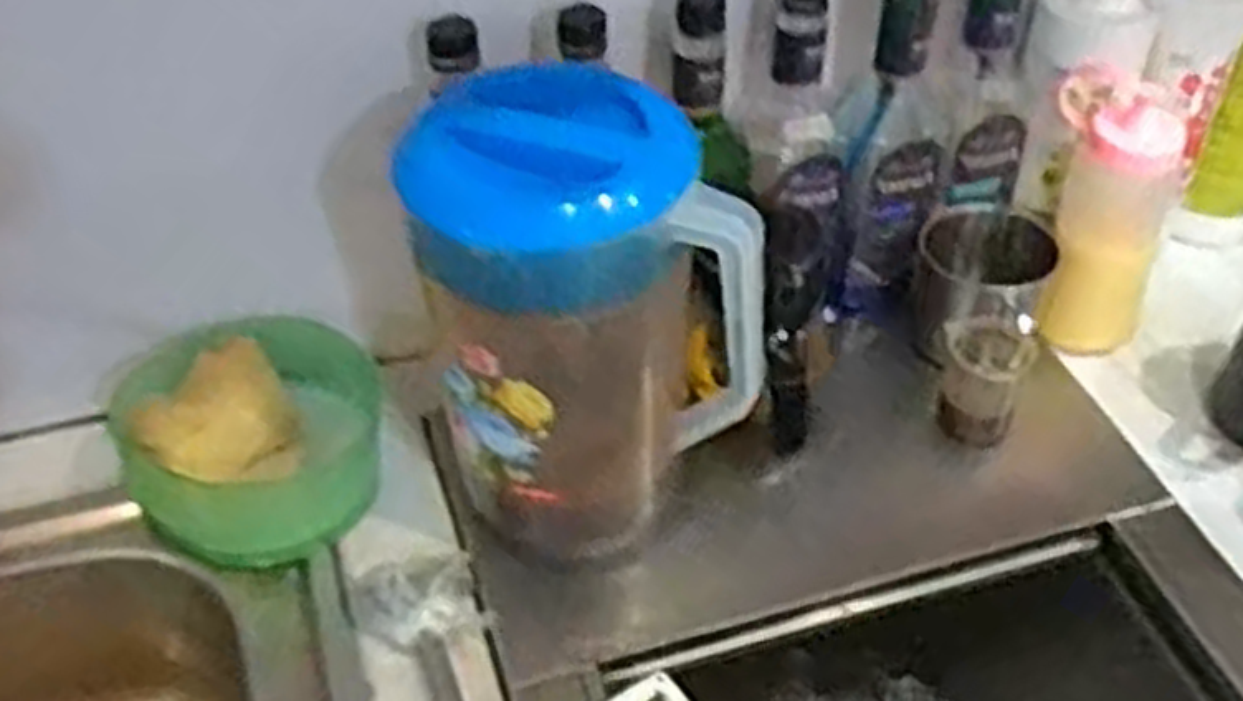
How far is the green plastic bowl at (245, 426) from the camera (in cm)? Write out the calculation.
Endpoints: (108, 429), (380, 429)
Real span: about 17.9 cm
Apparent span = 380 - 108 = 272 px
Focal length: about 1280 px
Depth = focal length * real span / apparent span = 1280 * 17.9 / 272 = 84.2 cm
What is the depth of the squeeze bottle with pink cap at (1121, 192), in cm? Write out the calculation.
Endpoints: (1115, 67), (1084, 356)
Real span: about 20.2 cm
Apparent span = sqrt((1115 - 1084)^2 + (356 - 67)^2) = 291 px
Depth = focal length * real span / apparent span = 1280 * 20.2 / 291 = 88.9 cm
